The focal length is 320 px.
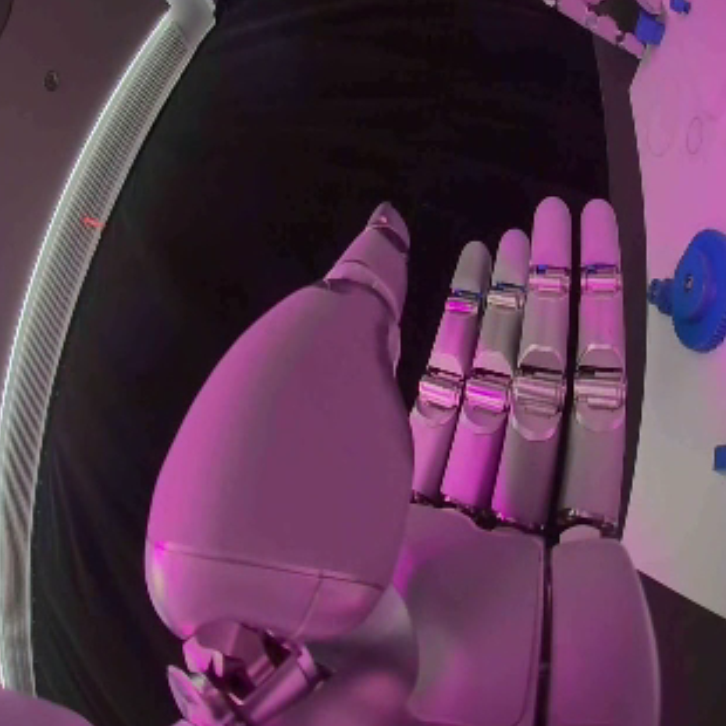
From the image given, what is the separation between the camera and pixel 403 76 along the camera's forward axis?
2.153 ft

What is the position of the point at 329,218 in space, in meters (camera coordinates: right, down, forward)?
(-0.073, -0.243, 0.645)

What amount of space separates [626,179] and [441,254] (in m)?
0.36

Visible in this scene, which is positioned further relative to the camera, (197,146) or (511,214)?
(197,146)

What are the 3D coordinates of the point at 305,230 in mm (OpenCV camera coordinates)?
(-125, -226, 657)

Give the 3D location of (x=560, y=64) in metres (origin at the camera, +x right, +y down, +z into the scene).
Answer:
(0.491, -0.580, 0.548)

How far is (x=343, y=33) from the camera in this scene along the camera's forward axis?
735 mm

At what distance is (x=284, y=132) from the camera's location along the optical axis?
0.72m

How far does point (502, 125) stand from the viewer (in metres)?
0.57

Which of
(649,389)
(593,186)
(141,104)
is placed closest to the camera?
(649,389)

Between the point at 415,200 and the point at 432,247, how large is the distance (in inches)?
3.64

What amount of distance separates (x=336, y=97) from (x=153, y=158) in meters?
0.70

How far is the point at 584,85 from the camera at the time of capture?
0.53 m

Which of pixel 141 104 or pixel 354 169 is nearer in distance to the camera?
pixel 354 169

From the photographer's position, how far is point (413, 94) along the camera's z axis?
25.20 inches

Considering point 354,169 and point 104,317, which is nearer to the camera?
point 354,169

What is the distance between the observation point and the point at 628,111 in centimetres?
22.2

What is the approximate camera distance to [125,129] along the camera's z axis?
0.88 meters

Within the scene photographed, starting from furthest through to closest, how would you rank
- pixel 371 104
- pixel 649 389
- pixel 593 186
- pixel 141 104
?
pixel 141 104 > pixel 371 104 > pixel 593 186 > pixel 649 389

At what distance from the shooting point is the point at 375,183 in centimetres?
62.9

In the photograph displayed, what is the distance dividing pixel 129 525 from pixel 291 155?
2.900 feet

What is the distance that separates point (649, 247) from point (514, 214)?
38.1cm

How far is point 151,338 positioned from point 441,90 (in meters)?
0.90
